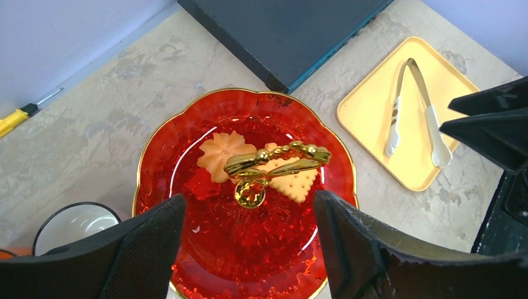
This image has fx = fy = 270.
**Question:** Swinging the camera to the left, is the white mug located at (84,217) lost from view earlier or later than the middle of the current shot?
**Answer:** later

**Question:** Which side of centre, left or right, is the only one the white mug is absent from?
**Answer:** right

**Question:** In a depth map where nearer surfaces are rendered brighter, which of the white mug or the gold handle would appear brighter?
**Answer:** the gold handle

